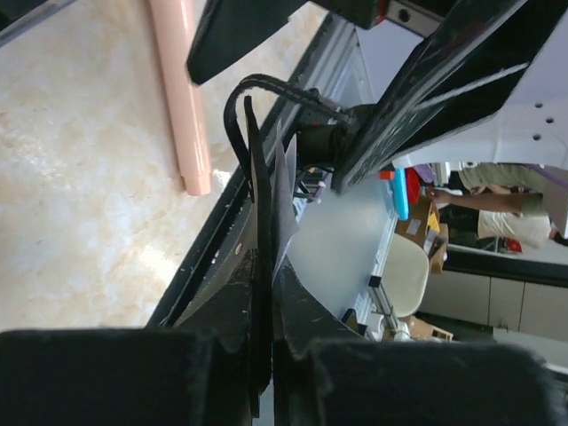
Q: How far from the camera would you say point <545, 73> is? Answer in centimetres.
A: ~60.4cm.
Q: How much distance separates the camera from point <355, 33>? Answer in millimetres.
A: ~741mm.
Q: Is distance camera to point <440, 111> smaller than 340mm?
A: Yes.
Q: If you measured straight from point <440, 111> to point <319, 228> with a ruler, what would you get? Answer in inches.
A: ~20.7in.
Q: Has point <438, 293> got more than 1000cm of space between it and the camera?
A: No.
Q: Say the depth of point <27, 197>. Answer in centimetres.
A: ~25.8cm.
